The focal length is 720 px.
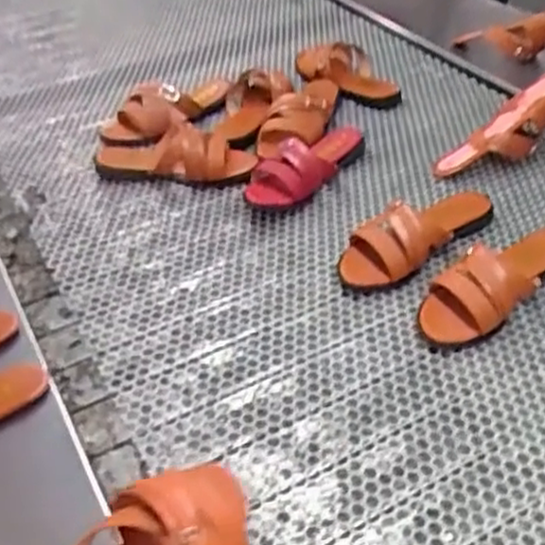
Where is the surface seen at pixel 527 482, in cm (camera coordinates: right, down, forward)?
(23.7, 19.5, 66.1)

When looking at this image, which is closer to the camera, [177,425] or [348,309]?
[177,425]

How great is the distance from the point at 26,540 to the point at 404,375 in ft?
1.323

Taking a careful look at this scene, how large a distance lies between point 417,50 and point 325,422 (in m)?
0.900

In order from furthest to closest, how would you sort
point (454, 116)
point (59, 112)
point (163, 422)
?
point (59, 112) > point (454, 116) > point (163, 422)

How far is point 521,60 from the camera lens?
4.142 ft

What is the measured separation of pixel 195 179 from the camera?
107.9 cm

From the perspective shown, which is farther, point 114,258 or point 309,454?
point 114,258

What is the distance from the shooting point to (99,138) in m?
1.188

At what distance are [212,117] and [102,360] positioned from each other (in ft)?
1.881

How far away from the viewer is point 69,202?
1079 millimetres

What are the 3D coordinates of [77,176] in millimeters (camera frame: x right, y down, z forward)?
(-302, -149, 1123)

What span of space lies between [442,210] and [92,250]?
0.465 metres

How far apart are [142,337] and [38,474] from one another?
19.4cm

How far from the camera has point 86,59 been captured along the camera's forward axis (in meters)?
1.481

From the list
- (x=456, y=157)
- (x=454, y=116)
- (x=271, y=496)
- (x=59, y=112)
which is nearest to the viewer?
(x=271, y=496)

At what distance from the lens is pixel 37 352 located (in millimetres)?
809

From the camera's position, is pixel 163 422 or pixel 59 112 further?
pixel 59 112

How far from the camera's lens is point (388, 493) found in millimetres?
665

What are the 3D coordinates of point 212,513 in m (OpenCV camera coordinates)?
(-0.041, 0.165, 0.498)

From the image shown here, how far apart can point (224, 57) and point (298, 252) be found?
27.13 inches

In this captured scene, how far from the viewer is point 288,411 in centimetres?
74.3

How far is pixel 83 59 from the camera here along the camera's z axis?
1.475m
